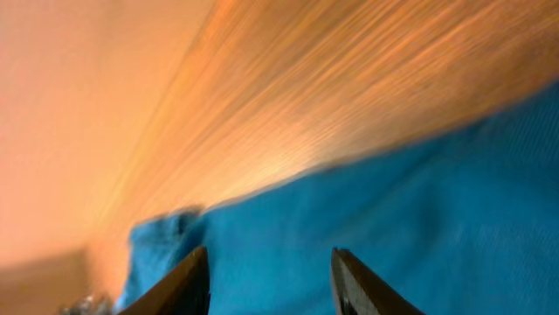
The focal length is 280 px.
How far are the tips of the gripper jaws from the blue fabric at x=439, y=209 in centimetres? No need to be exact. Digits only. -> 9
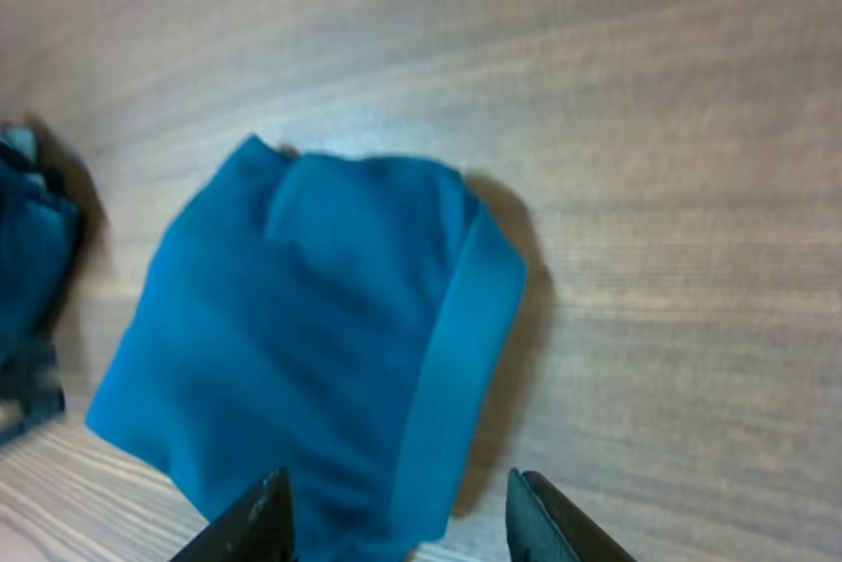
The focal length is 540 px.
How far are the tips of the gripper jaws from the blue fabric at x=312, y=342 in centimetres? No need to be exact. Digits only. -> 20
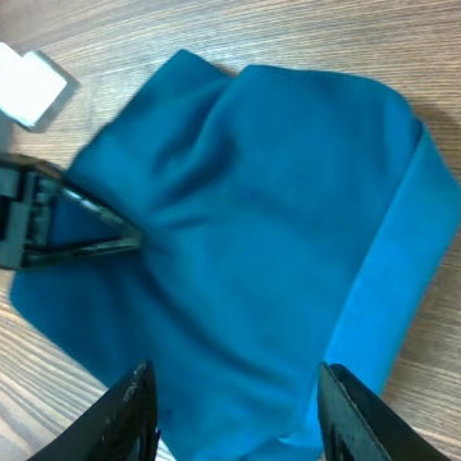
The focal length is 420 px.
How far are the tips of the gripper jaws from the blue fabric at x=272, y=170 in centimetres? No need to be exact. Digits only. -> 18
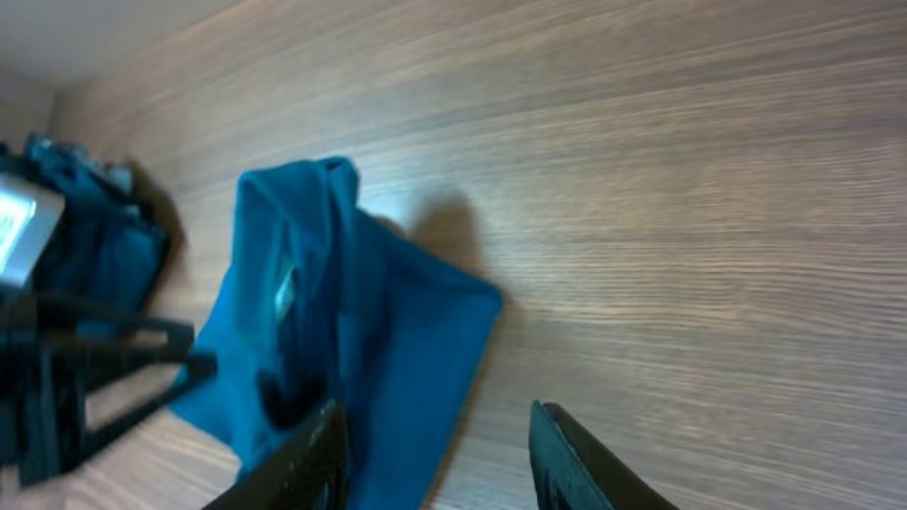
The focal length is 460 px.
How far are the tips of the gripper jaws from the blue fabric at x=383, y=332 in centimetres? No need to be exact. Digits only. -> 26
